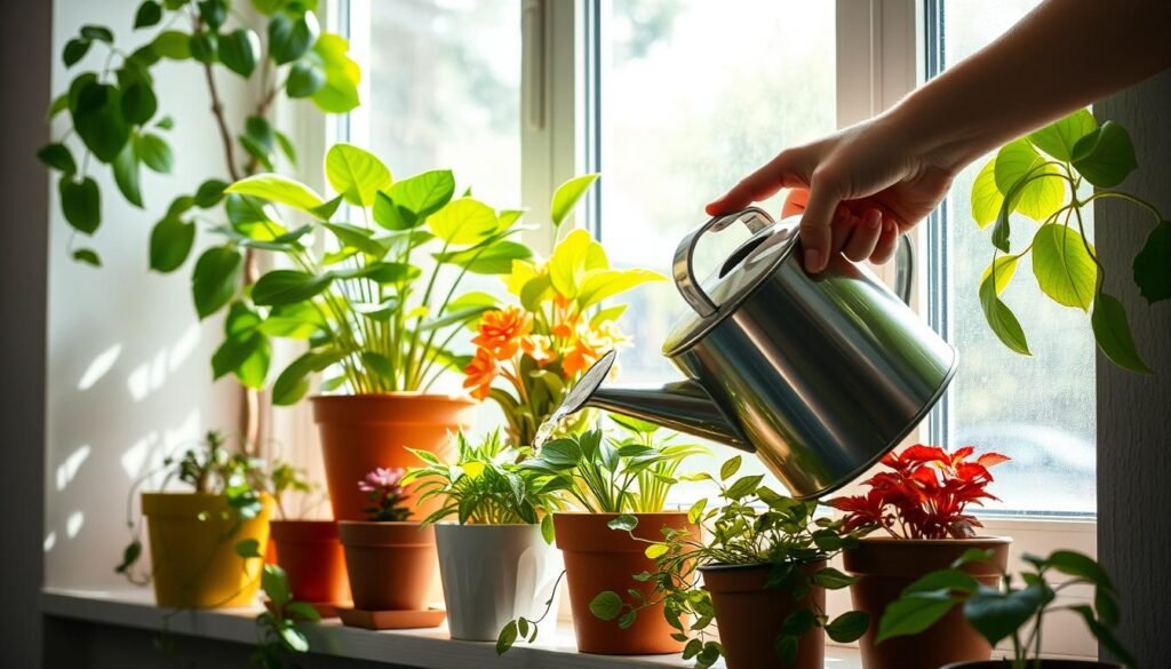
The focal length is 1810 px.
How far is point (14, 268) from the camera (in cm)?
205.3
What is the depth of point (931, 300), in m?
1.55
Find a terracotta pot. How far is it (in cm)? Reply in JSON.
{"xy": [382, 439], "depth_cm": 174.0}
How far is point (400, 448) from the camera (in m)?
1.74
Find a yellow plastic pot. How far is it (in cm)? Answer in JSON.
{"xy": [202, 550], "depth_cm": 185.1}
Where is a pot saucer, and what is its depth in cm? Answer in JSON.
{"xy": [391, 618], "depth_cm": 164.0}
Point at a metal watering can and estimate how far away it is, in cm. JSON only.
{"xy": [789, 359], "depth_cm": 126.1}
